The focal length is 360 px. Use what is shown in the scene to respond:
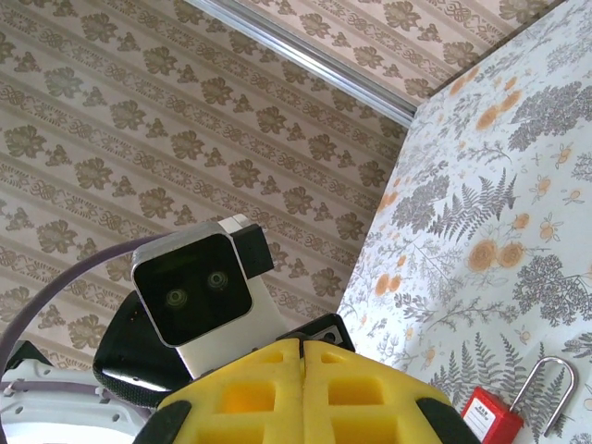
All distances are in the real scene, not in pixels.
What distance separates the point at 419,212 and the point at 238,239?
0.501 meters

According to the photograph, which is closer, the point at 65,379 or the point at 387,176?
the point at 65,379

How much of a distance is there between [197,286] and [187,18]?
2.756ft

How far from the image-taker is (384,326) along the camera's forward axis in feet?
1.783

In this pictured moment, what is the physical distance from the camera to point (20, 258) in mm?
681

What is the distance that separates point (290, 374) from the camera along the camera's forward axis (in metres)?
0.073

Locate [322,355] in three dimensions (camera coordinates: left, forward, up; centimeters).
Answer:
(-0.5, 8.2, -3.0)

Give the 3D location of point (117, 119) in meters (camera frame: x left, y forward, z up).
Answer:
(0.379, 0.748, 0.213)

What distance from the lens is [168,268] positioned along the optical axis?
0.143 meters

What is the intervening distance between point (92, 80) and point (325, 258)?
24.54 inches

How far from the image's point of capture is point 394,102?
0.876 m

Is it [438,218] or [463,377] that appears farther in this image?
[438,218]

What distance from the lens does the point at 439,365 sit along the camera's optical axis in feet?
1.310

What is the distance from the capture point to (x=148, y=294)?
0.142 metres

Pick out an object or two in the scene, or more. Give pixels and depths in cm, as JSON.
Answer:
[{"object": "red padlock", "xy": [488, 418], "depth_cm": 29.1}]

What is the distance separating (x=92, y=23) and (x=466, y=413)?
3.066 feet

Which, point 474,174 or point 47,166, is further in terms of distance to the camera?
point 47,166

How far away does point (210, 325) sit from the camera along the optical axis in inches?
6.06
